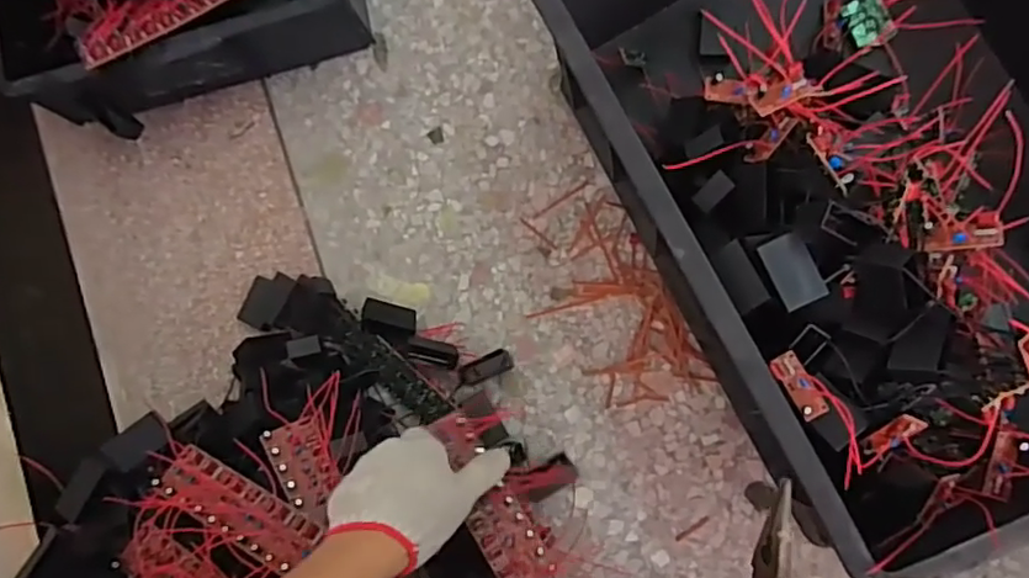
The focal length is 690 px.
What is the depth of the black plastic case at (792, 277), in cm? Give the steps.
Opposite edges: (775, 237), (810, 304)
Real size ≈ 5.0 cm
Size in the image = √((810 − 775)² + (304 − 237)²) = 76 px
Distance from the camera = focal length × real size ÷ size in the image = 690 × 5.0 ÷ 76 = 45.4 cm
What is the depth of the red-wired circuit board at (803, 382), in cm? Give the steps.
Opposite edges: (778, 356), (821, 417)
Real size ≈ 4.8 cm
Size in the image = √((821 − 778)² + (417 − 356)²) = 75 px
Distance from the camera = focal length × real size ÷ size in the image = 690 × 4.8 ÷ 75 = 44.2 cm
